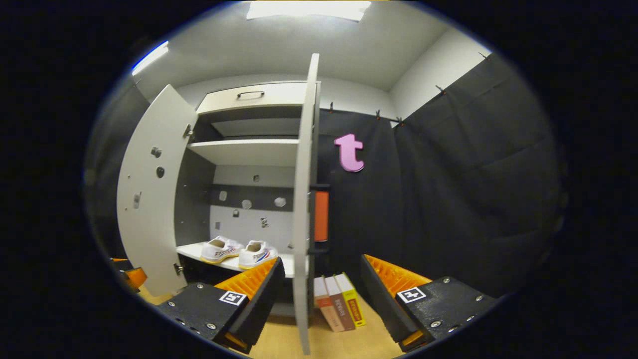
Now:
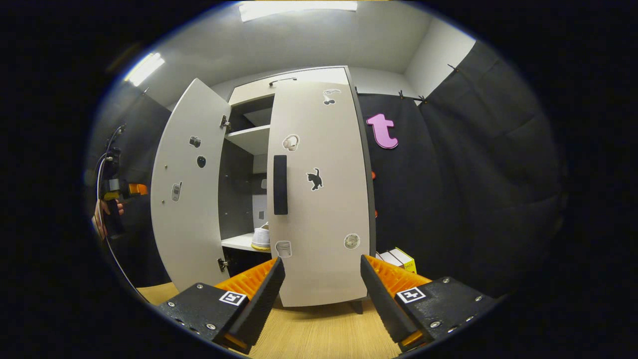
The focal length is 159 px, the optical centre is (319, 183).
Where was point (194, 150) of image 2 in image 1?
[154, 161]
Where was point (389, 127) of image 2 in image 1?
[356, 149]
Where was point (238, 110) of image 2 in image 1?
[204, 119]
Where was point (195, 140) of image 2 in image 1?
[156, 151]
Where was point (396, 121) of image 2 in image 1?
[365, 143]
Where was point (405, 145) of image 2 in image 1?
[371, 169]
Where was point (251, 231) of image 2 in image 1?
[206, 240]
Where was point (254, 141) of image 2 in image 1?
[218, 152]
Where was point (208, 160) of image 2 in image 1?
[167, 170]
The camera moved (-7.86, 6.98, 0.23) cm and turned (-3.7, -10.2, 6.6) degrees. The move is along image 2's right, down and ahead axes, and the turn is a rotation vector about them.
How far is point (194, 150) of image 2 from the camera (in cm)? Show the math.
Match in image 1: (154, 161)
Lens distortion: too large to triangulate
Estimated depth ≈ 36.5 cm
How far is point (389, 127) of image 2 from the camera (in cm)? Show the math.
Match in image 1: (356, 149)
Lens distortion: too large to triangulate
Estimated depth ≈ 96.2 cm
